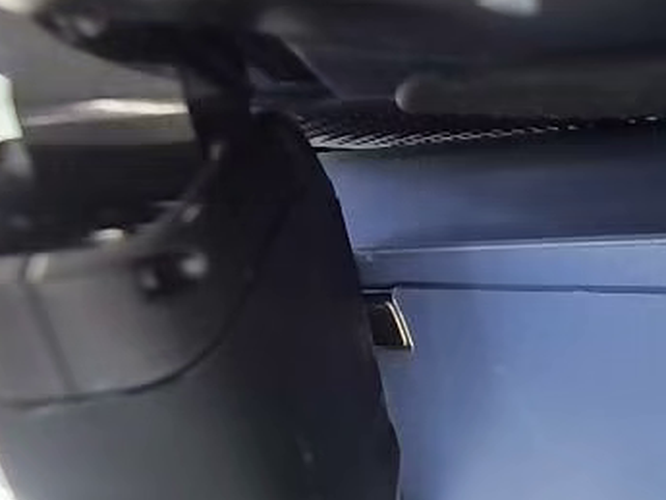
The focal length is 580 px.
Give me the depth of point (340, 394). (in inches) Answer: 2.6 in
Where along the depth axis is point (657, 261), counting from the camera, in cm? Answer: 5.9 cm
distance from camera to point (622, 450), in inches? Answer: 3.0 in
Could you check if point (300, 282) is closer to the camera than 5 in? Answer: Yes
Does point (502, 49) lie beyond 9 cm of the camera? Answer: No
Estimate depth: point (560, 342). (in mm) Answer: 71 mm
